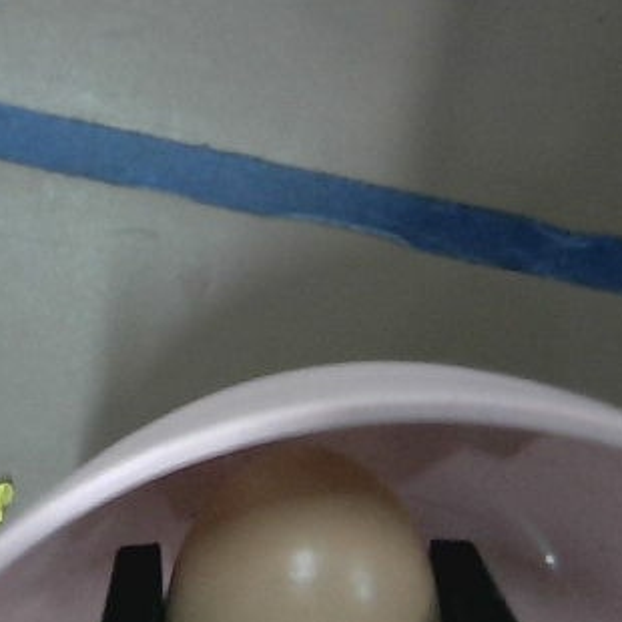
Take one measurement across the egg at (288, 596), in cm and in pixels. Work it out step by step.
Actual size ≈ 4.0 cm
Opposite edges: (167, 596), (434, 596)
Apparent size = 434 - 167 = 267 px
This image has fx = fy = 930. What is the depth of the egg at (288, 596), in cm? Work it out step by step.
Distance = focal length · actual size / apparent size = 930 · 4.0 / 267 = 13.9 cm
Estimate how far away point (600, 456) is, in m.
0.165
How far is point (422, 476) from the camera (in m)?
0.169
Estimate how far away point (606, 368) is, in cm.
17.1
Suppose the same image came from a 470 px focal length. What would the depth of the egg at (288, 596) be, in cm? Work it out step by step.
Distance = focal length · actual size / apparent size = 470 · 4.0 / 267 = 7.0 cm
